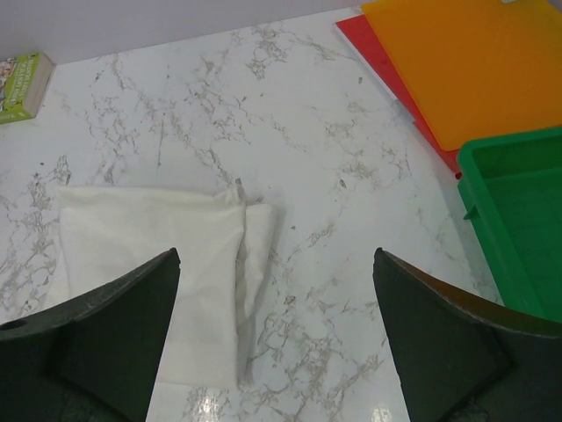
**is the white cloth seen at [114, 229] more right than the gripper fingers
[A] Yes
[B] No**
B

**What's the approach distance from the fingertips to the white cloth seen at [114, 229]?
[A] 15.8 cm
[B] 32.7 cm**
A

